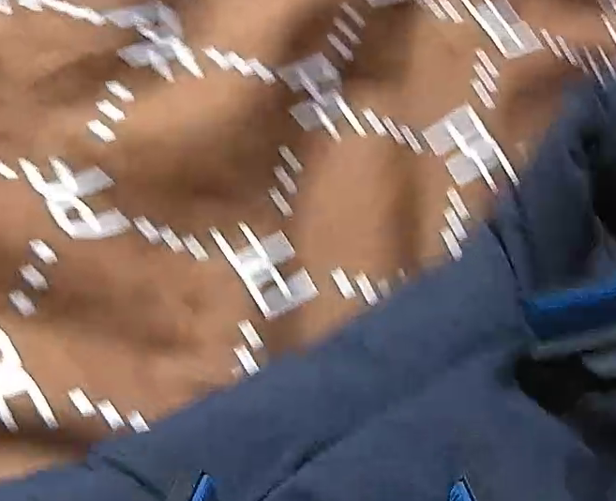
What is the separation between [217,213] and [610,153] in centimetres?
13.5

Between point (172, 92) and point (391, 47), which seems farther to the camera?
point (391, 47)

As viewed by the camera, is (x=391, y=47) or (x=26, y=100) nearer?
(x=26, y=100)

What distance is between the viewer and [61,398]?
0.480 ft

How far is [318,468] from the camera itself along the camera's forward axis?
0.415ft

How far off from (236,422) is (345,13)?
178 millimetres

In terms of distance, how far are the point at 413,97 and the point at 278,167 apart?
0.071 metres

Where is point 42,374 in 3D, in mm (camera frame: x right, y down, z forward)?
(-74, 32, 147)

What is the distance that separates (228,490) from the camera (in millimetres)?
121

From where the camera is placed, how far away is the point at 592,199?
176mm

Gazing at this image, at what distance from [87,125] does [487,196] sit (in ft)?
0.507

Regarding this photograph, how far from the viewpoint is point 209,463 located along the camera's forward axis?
0.406ft

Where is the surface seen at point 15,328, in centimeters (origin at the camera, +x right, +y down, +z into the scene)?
(-8.3, 1.9, 14.9)

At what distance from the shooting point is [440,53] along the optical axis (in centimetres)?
24.7

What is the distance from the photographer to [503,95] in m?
0.243

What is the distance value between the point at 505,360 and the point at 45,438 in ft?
0.419

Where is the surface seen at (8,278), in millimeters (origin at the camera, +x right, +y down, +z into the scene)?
(-87, 5, 154)

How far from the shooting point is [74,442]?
143 mm

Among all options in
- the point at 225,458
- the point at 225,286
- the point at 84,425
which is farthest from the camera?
the point at 225,286

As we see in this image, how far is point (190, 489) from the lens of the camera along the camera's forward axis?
0.100 metres

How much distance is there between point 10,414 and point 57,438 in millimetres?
15

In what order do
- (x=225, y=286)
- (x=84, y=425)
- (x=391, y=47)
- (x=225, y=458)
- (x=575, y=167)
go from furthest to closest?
(x=391, y=47)
(x=225, y=286)
(x=575, y=167)
(x=84, y=425)
(x=225, y=458)

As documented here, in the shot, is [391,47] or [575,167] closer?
[575,167]
